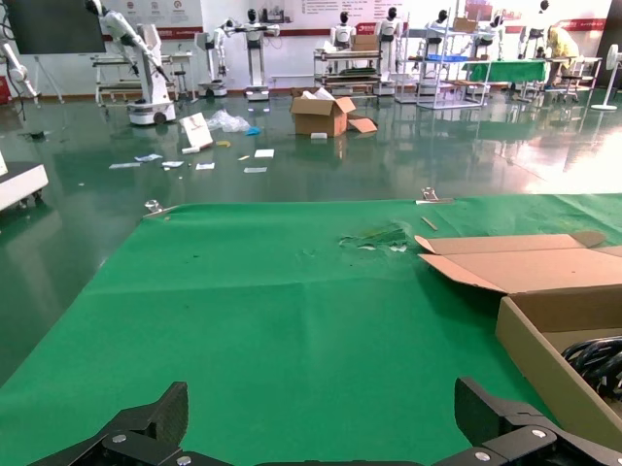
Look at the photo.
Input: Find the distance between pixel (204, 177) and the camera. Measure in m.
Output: That's 3.117 m.
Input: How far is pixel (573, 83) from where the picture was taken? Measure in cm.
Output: Pixel (573, 83) sits about 506.8 cm away.
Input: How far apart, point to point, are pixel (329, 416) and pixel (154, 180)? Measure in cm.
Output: 303.7 cm
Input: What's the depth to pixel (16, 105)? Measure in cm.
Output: 512.8 cm or so.
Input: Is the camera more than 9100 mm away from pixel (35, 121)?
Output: no
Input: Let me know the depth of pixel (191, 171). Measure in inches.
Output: Estimated at 127.7 in.
